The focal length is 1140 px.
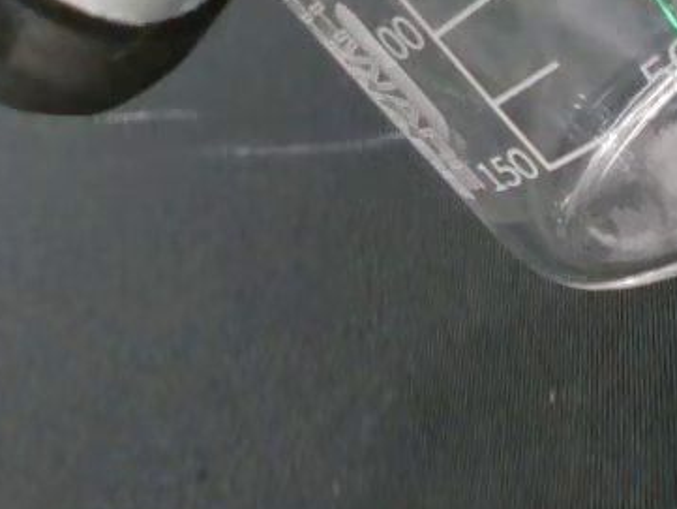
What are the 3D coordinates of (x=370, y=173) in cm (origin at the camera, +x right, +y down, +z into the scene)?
(0.6, -1.6, 22.7)

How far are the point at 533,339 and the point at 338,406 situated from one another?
34 millimetres

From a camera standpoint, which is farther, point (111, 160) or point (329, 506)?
point (111, 160)

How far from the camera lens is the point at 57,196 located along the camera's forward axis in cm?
28.8

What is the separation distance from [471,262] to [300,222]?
0.151 feet

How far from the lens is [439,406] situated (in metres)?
0.175

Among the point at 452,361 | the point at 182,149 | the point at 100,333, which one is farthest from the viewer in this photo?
the point at 182,149

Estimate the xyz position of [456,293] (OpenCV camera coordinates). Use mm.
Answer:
(20, 7, 190)

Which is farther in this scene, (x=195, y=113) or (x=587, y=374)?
(x=195, y=113)

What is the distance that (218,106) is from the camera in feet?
0.912

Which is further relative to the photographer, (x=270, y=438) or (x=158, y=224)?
(x=158, y=224)

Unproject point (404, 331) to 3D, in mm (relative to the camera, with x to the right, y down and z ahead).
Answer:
(11, 13, 191)

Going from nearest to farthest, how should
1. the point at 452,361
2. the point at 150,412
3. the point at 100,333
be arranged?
the point at 452,361 → the point at 150,412 → the point at 100,333

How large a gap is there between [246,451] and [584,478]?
61 mm

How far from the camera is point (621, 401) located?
6.24 inches

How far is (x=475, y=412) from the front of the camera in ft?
0.560

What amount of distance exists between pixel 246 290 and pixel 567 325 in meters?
0.071

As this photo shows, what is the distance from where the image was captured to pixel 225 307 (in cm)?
22.1

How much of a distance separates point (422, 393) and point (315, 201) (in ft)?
0.206

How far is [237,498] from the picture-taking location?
0.602ft

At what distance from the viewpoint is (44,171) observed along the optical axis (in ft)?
0.989

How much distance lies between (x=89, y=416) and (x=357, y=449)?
65 mm

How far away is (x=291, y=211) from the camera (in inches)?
9.12
